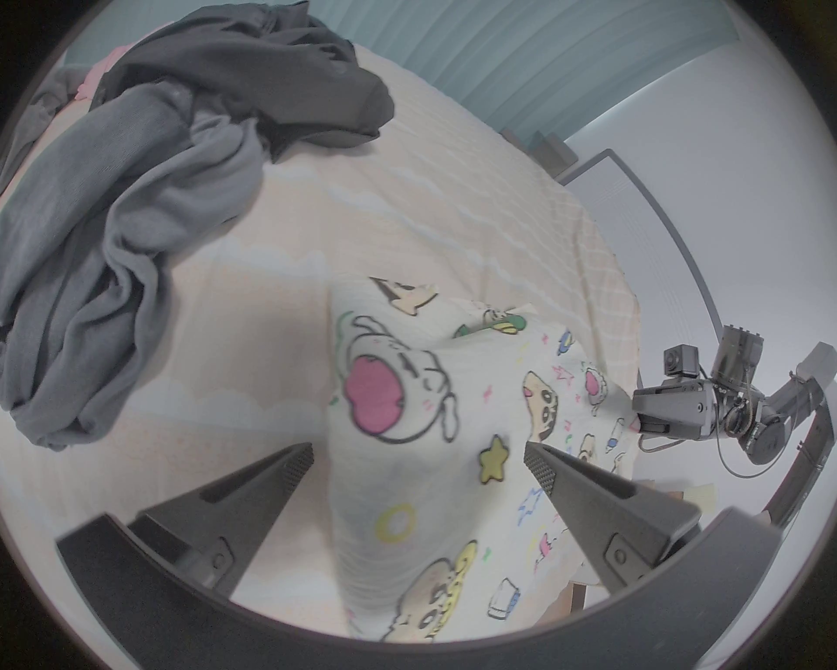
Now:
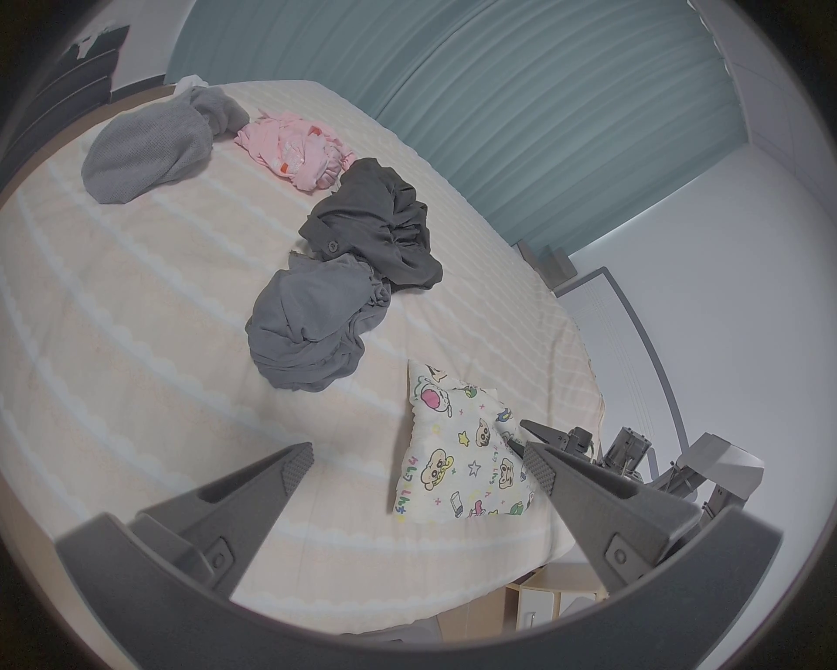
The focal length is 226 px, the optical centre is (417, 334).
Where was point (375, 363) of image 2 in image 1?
[238, 305]
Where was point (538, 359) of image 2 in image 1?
[565, 256]
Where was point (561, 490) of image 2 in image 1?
on the gripper
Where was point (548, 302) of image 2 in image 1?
[555, 189]
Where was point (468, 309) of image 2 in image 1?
[459, 183]
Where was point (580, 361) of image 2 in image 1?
[608, 256]
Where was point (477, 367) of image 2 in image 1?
[498, 270]
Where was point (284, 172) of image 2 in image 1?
out of view
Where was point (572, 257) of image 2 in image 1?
[568, 141]
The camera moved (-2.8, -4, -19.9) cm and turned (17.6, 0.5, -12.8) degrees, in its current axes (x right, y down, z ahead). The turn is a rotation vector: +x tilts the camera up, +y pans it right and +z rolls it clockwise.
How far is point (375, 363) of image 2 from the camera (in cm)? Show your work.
Match in image 1: (238, 305)
Lens distortion: too large to triangulate
Depth by eye: about 28.8 cm
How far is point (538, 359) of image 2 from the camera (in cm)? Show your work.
Match in image 1: (565, 256)
Lens distortion: too large to triangulate
Depth by eye: about 72.1 cm
